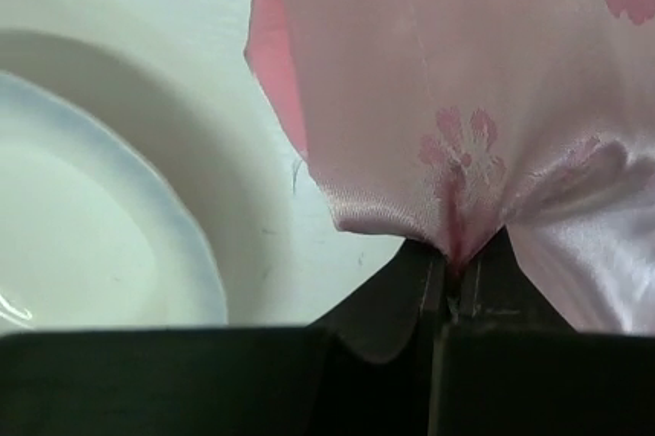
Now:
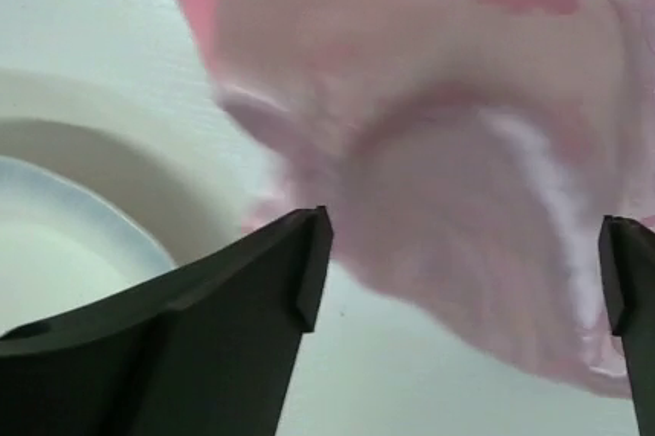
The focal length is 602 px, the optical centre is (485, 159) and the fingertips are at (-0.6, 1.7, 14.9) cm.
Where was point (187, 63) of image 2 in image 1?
out of view
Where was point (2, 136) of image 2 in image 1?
[0, 48]
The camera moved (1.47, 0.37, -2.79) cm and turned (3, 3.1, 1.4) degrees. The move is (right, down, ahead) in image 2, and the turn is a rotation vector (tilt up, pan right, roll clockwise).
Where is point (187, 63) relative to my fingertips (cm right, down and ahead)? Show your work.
Same point in image 1: out of view, so can't triangulate
Estimated depth ≈ 27.0 cm
Right of the camera ≈ -13.5 cm
Down from the camera ≈ -4.4 cm
From the fingertips = (right, down, depth) - fingertips = (-13.5, -4.4, 27.0) - (-0.6, 1.7, 14.9) = (-12.9, -6.1, 12.1) cm
Would closing now pinch that exact spot? no
